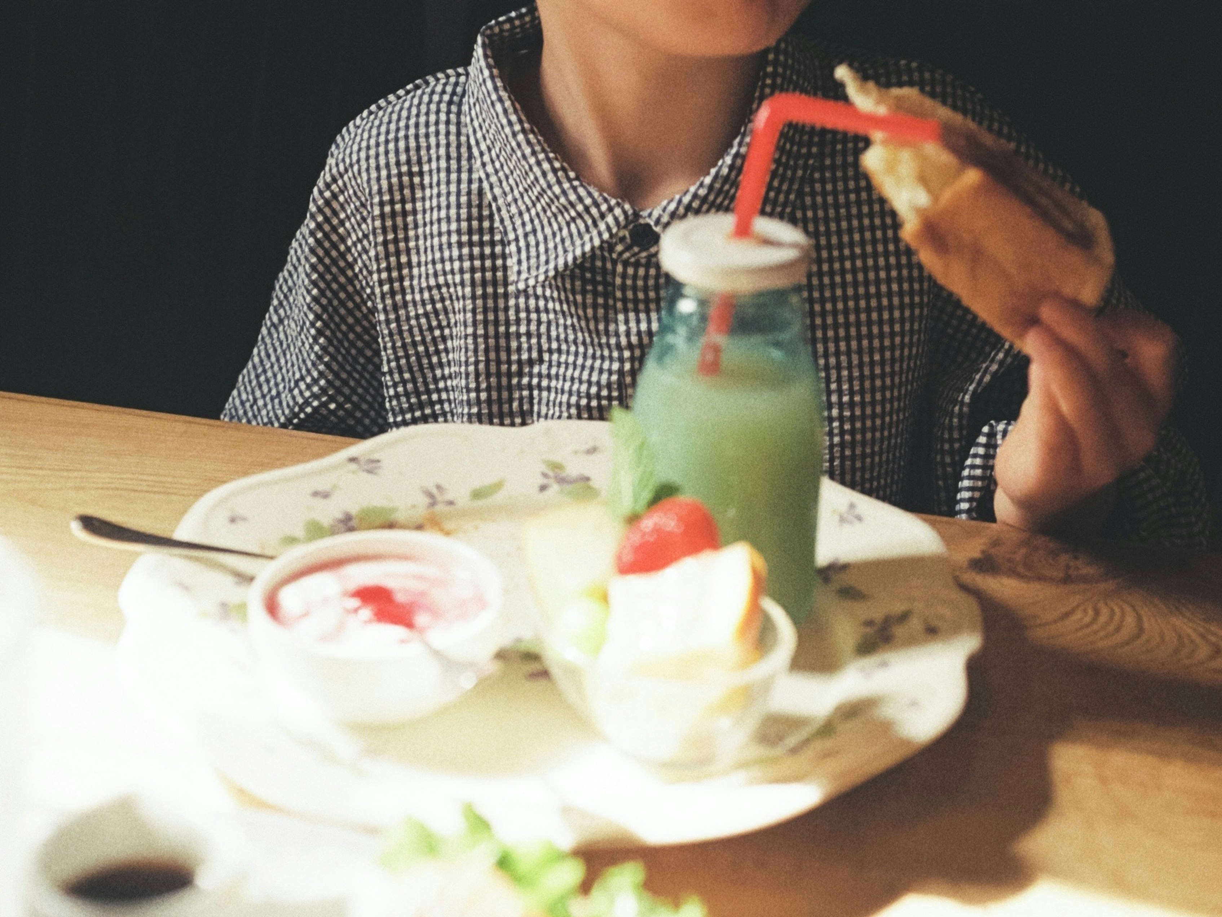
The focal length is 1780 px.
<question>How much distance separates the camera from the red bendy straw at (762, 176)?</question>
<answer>Around 54.8 centimeters.</answer>
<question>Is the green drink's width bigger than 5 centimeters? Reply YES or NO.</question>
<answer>YES.</answer>
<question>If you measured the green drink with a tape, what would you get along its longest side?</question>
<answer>Around 13.2 centimeters.</answer>
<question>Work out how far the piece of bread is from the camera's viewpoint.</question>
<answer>Around 60.0 centimeters.</answer>
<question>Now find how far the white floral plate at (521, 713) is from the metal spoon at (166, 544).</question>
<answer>Around 14.1 centimeters.</answer>
